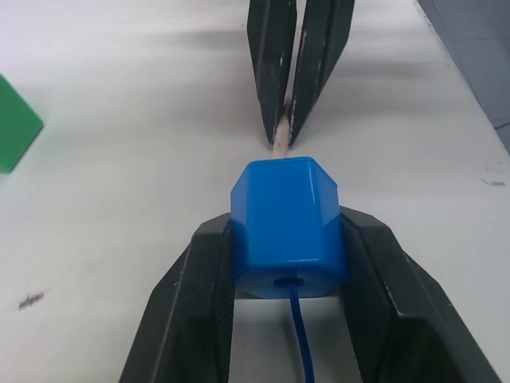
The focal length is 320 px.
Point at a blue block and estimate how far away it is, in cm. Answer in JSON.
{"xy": [288, 227], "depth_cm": 7.6}
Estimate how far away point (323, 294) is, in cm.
9.0
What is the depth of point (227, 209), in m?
0.11
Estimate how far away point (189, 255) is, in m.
0.07
